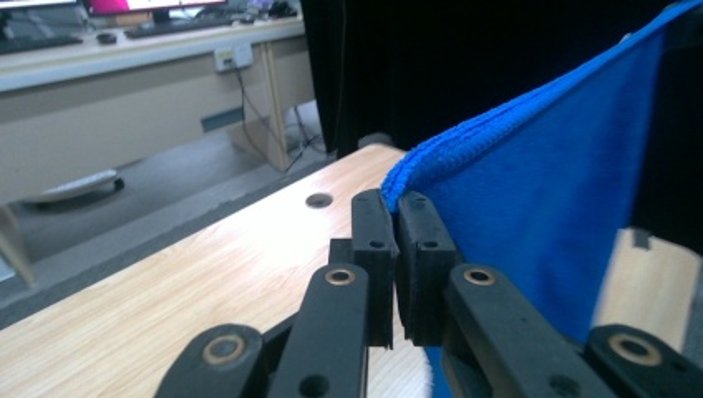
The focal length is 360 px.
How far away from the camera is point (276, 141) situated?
6.329 feet

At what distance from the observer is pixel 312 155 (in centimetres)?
210.0

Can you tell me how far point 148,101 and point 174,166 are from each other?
0.702m

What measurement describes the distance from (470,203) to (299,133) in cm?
219.3

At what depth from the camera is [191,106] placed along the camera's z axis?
151.6 cm

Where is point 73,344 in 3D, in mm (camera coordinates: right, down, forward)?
(-326, 170, 418)

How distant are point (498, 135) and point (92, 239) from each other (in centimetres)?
181.4

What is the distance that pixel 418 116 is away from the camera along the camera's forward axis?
66.75 inches

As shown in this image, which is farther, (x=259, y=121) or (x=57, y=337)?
(x=259, y=121)

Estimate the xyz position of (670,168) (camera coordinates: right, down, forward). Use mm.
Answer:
(924, -90, 1035)

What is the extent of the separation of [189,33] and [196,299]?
1.374m

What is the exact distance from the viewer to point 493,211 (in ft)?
0.515

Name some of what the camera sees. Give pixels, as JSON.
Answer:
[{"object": "blue cloth", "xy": [549, 199]}]

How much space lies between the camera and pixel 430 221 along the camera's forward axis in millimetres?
89

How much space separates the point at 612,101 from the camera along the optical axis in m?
0.172

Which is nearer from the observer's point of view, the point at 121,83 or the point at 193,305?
the point at 193,305

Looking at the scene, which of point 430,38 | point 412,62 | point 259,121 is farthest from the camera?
point 259,121

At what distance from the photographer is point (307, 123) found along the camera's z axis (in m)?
2.358
